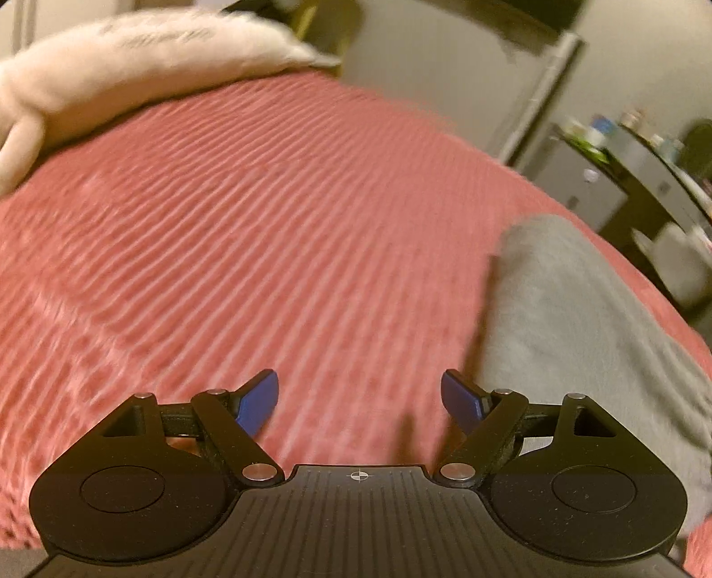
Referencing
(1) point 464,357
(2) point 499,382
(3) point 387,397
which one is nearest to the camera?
(2) point 499,382

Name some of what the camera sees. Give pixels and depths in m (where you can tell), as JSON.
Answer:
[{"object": "ribbed pink bedspread", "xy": [250, 230], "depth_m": 0.239}, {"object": "grey pants", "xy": [578, 328]}, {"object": "white pillow", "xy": [133, 68], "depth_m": 0.241}]

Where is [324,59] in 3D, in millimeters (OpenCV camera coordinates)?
(-182, -1315, 1602)

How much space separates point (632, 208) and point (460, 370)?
155.8 cm

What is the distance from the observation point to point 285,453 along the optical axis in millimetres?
149

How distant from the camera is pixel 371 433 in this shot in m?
0.17

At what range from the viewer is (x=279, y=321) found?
0.648 ft

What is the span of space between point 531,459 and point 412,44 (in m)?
2.05

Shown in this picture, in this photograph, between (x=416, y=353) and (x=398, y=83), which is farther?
(x=398, y=83)

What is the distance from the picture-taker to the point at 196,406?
0.282ft

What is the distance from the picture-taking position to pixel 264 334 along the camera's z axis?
0.19 metres

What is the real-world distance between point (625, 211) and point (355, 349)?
160.6 centimetres

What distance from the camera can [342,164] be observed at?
341 millimetres

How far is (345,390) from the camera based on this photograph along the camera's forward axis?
182 mm

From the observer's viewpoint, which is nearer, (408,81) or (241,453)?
(241,453)

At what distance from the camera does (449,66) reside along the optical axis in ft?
4.97

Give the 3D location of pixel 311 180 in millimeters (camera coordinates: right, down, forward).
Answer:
(-41, -102, 304)

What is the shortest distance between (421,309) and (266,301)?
4.31 inches
